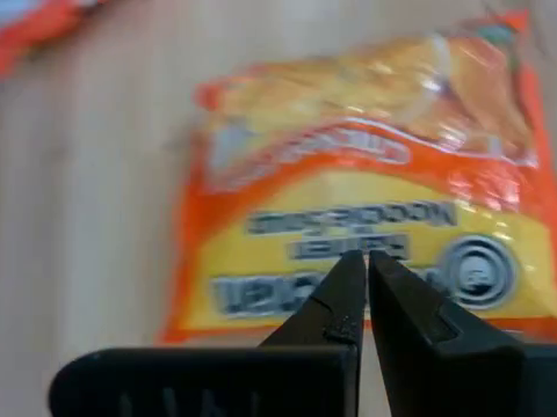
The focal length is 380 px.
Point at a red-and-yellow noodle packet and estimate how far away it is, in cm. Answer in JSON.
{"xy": [374, 148], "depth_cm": 12.0}
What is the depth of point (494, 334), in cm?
6.2
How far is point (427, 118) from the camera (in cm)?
12.3
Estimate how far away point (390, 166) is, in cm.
11.8
